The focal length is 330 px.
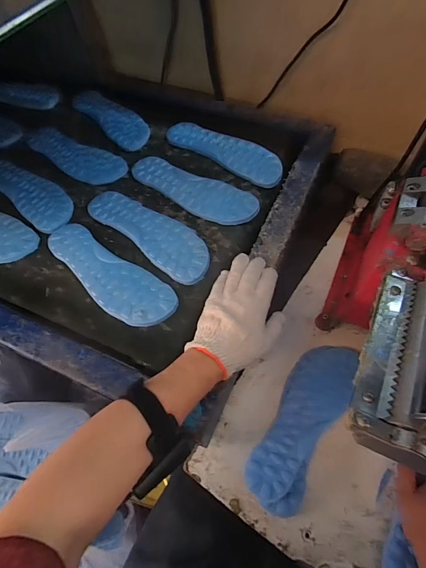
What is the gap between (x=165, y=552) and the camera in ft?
1.323

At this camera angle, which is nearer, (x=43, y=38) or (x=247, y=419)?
(x=247, y=419)

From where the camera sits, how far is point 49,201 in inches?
22.33

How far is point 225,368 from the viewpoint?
363 mm

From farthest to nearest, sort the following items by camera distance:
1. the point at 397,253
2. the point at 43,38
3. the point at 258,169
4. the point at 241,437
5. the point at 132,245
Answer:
the point at 43,38 → the point at 258,169 → the point at 132,245 → the point at 241,437 → the point at 397,253

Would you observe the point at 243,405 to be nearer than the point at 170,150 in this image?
Yes

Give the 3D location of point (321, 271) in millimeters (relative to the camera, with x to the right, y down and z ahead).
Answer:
(195, -22, 587)

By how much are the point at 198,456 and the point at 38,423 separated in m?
0.404

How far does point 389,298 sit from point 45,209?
20.92 inches

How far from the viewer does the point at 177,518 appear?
1.414 ft

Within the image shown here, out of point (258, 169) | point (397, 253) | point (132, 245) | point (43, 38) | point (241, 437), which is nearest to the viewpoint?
point (397, 253)

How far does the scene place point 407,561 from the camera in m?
0.368

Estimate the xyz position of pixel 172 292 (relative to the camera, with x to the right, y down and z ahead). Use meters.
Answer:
(-0.057, 0.013, 0.460)

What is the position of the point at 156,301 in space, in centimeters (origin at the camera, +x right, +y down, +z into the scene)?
(-7.8, 2.4, 45.2)

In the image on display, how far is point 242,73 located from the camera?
2.115 ft

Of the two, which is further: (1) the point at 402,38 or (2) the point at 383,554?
(1) the point at 402,38

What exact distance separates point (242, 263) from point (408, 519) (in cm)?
36.5

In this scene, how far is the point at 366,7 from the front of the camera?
1.582ft

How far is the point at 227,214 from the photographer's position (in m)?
0.524

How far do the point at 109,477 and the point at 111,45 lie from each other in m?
0.817

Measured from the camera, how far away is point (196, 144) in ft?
2.017

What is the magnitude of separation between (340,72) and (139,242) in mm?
449

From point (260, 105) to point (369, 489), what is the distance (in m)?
0.682
